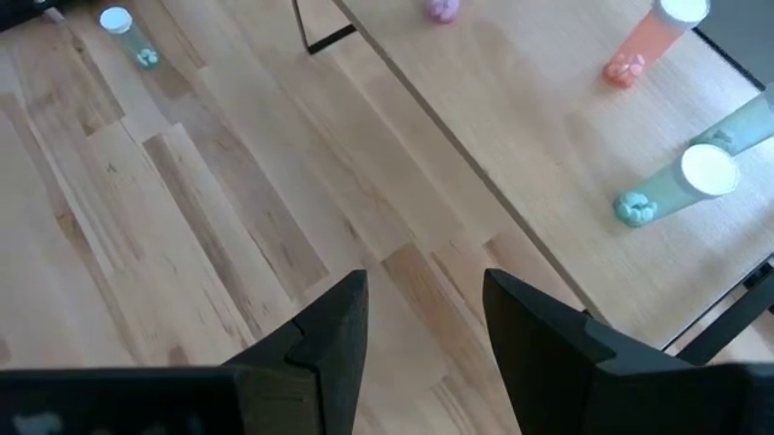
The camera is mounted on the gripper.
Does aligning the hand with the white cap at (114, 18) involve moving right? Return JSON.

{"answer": false}

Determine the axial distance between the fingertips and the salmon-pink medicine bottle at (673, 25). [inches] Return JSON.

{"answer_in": 5}

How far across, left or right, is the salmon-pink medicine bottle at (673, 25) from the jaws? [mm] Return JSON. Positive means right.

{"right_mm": 139}

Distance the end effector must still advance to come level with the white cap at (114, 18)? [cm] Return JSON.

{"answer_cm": 33}

